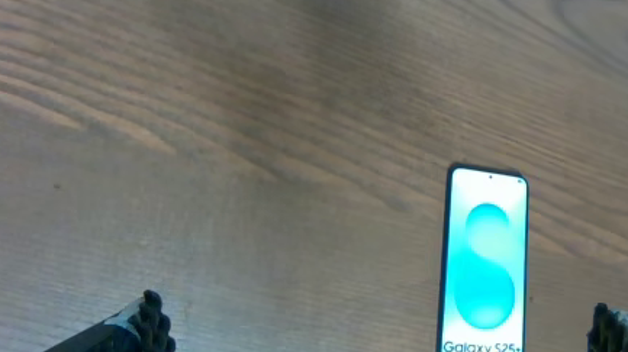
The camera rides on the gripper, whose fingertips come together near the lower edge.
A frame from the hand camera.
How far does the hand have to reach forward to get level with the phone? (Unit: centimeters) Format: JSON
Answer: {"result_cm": 23.9}
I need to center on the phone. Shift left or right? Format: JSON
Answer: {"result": "right"}
